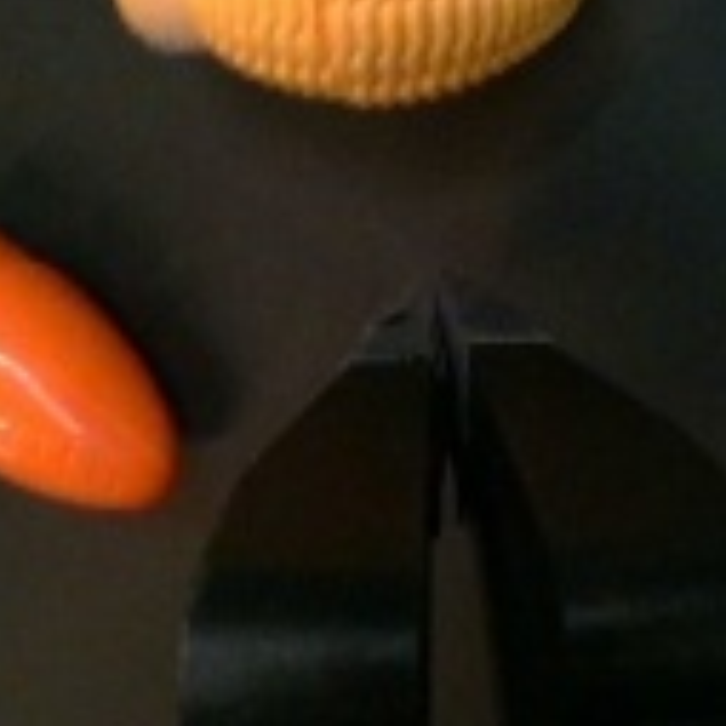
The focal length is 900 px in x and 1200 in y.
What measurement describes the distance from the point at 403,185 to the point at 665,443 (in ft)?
0.267

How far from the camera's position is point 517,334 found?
116 mm

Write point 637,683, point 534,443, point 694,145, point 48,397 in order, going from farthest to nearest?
point 48,397 > point 694,145 > point 534,443 > point 637,683

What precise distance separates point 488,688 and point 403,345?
81 mm

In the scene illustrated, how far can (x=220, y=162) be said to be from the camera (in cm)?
17.9

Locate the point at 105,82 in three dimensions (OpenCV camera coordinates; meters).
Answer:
(-0.054, -0.044, 0.188)

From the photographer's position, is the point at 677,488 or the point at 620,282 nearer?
the point at 677,488

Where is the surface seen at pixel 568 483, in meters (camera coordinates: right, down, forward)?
(0.020, 0.008, 0.086)

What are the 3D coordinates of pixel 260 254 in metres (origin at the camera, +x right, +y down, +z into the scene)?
(-0.020, -0.016, 0.179)

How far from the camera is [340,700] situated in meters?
0.074

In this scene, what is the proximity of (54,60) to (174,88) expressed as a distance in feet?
0.106

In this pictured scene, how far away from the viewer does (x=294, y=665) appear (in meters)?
0.074

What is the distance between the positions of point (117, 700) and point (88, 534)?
3.1 centimetres

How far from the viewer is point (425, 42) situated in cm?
12.8

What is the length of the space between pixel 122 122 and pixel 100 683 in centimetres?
10.2

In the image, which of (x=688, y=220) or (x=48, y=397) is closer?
(x=688, y=220)

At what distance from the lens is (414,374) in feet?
0.359

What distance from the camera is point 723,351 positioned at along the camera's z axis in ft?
0.471

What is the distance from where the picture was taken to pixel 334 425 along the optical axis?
99mm

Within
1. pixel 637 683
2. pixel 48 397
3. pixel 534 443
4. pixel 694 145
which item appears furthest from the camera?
pixel 48 397

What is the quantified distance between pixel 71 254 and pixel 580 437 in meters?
0.141

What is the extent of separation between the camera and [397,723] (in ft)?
0.244

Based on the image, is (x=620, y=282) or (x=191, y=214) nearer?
(x=620, y=282)
